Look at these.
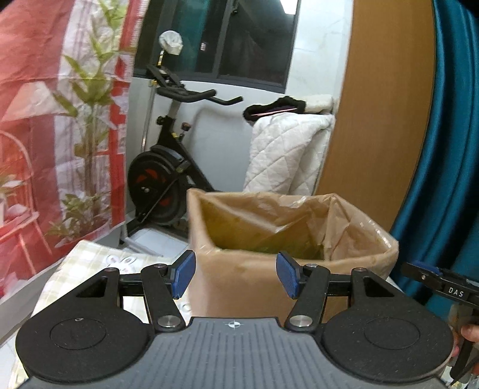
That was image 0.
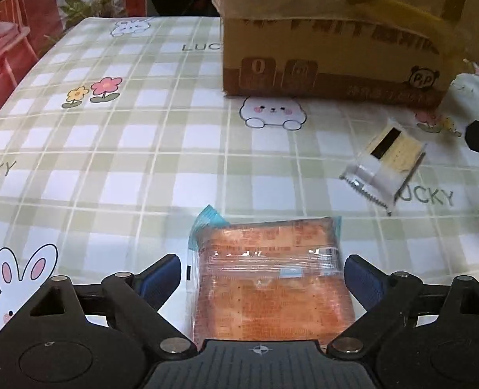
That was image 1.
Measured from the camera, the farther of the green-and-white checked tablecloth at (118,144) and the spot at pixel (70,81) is the spot at pixel (70,81).
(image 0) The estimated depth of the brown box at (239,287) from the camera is 19.8 centimeters.
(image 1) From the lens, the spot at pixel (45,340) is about 5.4 centimeters away.
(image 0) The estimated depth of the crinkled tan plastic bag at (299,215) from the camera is 42.2 centimeters.
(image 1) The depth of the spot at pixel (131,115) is 28.7 centimeters.
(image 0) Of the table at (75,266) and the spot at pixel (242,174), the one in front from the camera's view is the table at (75,266).
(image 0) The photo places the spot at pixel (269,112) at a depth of 94.9 centimeters.
